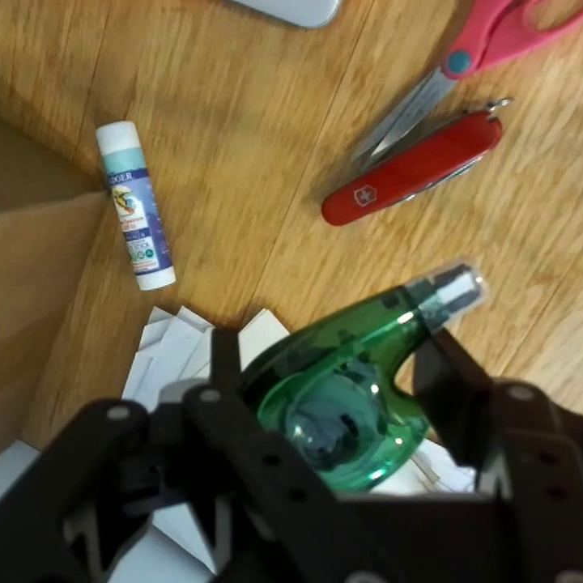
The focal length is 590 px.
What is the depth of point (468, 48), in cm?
26.3
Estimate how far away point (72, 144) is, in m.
0.361
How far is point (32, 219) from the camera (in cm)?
28.7
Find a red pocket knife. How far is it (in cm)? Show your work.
Position in the image: (445, 152)
Edge pixels: (410, 146), (432, 186)
Span in pixels = sqrt((432 - 410)^2 + (186 - 146)^2) = 46 px
Actual span ≈ 2.1 cm
Distance from the camera = focal length * actual span / span in pixels = 590 * 2.1 / 46 = 26.9 cm
